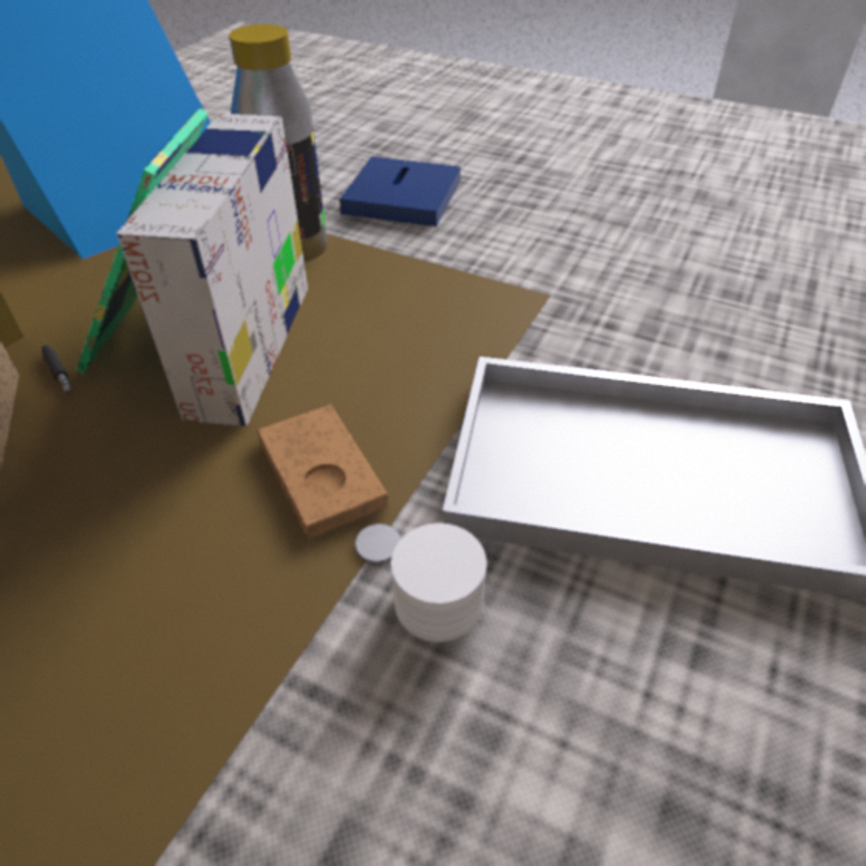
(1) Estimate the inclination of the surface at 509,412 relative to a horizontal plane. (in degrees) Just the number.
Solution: 0
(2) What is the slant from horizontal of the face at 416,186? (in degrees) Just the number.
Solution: 0
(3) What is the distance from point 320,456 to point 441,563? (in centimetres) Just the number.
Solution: 8.7
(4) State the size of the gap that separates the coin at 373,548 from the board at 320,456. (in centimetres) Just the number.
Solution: 0.7
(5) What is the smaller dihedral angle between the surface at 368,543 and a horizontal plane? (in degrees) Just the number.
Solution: 0
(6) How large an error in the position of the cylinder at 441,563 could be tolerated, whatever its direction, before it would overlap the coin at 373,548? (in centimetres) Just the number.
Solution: 1.0
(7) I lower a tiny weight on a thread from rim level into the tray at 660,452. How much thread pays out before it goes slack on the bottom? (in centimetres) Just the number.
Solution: 1.1
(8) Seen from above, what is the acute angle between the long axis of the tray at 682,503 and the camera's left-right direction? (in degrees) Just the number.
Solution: 11
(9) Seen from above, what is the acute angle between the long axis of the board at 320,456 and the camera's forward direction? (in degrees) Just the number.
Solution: 28
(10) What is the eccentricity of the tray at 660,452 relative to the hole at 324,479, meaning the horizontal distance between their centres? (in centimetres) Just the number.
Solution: 14.3
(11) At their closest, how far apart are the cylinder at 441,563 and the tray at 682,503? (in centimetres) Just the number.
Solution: 1.5
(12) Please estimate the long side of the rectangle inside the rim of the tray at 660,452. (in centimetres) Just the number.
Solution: 16.3
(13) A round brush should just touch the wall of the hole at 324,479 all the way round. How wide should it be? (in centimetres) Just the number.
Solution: 1.8
